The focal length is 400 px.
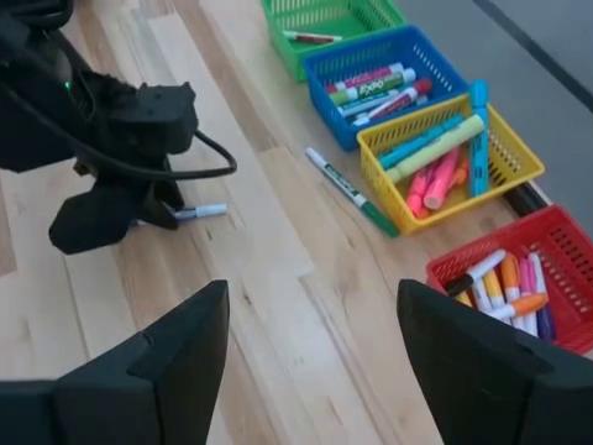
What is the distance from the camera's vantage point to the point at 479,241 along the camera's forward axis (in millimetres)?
364

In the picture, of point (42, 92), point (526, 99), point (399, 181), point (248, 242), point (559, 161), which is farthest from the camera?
point (526, 99)

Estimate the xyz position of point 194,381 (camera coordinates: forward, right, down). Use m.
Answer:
(0.074, -0.019, 0.030)

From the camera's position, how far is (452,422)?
0.268 feet

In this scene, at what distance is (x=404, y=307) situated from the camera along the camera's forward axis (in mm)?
103

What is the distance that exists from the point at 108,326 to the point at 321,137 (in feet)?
0.984

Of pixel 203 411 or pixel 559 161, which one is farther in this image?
pixel 559 161

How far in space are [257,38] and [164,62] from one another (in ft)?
0.417

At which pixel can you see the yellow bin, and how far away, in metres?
(450, 155), 0.431 metres

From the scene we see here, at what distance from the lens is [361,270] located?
398mm

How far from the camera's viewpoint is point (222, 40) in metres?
0.531

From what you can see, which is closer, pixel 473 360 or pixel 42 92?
pixel 473 360

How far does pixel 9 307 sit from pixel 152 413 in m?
0.386

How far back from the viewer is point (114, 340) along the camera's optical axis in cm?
34.7

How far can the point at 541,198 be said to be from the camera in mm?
429

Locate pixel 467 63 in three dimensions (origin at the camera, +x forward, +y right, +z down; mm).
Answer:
(1794, 747, -695)

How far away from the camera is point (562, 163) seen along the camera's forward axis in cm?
157.4

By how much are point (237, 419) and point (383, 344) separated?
0.469ft
